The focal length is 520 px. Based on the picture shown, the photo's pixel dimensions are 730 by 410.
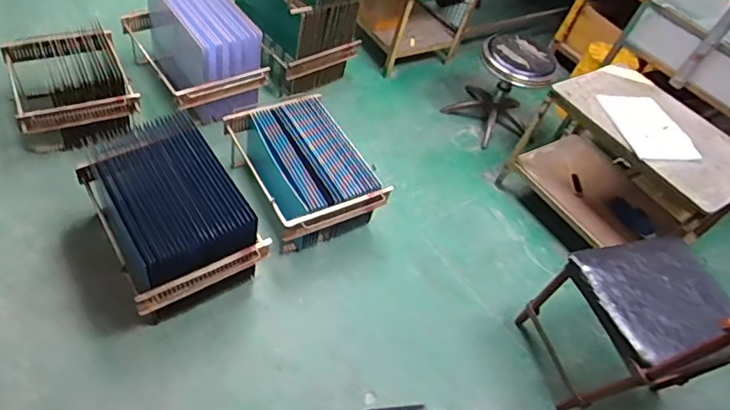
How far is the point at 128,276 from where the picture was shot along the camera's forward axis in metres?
1.42

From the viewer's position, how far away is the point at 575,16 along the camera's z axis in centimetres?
251.9

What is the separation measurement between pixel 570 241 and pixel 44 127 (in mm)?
1897

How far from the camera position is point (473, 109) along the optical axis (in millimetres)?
2424

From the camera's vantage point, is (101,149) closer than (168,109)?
Yes

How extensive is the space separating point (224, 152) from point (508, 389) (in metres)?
1.22

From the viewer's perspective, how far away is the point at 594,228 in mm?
1870

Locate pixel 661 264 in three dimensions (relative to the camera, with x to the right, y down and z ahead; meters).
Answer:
(0.776, 0.154, 1.471)

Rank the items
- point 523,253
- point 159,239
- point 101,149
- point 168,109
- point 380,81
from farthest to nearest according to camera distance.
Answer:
point 380,81 > point 168,109 > point 523,253 > point 101,149 > point 159,239

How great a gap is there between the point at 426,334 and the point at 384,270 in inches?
10.09

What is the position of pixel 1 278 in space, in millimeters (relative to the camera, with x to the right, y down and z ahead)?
(-1110, 225, 1478)

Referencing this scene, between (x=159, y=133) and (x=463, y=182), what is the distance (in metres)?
1.21

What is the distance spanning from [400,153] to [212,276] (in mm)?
983

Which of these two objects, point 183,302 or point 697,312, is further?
point 183,302

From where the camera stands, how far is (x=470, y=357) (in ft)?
5.37

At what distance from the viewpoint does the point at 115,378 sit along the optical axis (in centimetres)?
135.4

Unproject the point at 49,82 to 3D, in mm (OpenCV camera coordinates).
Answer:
(-1256, -483, 1904)

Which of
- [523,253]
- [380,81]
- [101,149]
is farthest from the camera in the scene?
[380,81]

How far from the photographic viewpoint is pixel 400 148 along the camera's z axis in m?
2.18

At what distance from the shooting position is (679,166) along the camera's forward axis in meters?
1.54

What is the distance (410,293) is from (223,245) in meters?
0.67

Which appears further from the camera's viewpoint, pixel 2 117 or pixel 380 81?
pixel 380 81

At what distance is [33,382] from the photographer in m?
1.34
